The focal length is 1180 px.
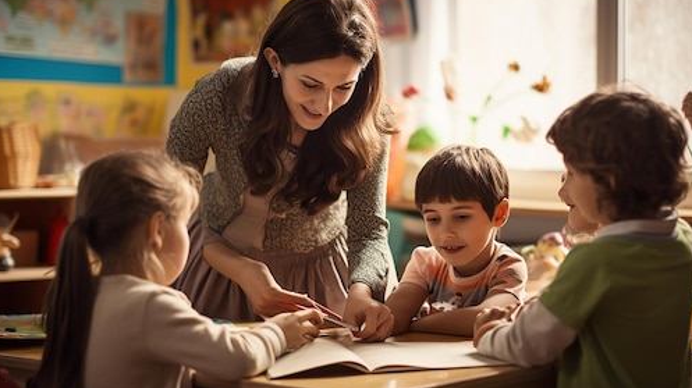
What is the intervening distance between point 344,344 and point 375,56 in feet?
2.15

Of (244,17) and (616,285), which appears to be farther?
(244,17)

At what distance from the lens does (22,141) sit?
4151 mm

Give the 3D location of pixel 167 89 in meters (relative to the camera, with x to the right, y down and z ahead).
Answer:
(-0.74, -0.43, 4.90)

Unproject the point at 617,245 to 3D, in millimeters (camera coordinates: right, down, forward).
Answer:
(407, 77, 1773)

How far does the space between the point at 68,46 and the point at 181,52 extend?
0.51 metres

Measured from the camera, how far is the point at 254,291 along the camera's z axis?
88.0 inches

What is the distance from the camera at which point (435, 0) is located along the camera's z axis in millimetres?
4316

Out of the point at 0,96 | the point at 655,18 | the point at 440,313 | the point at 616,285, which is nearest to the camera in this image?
the point at 616,285

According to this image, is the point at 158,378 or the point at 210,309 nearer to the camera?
the point at 158,378

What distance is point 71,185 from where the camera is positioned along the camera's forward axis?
4.33 metres

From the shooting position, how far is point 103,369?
69.3 inches

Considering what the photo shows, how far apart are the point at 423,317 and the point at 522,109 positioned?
81.3 inches

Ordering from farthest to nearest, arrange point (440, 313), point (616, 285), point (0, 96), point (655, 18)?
point (0, 96) > point (655, 18) > point (440, 313) > point (616, 285)

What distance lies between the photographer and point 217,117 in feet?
7.85

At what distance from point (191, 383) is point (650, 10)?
2.40 meters

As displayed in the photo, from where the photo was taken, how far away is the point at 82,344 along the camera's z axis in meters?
1.79

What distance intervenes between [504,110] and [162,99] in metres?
1.49

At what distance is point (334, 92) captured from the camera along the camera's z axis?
7.54 feet

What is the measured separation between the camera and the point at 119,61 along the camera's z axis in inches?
187

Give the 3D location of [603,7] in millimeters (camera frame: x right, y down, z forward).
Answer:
(829, -601, 3813)

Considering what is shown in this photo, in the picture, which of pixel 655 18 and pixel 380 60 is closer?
pixel 380 60

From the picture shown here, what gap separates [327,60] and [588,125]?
0.61 m
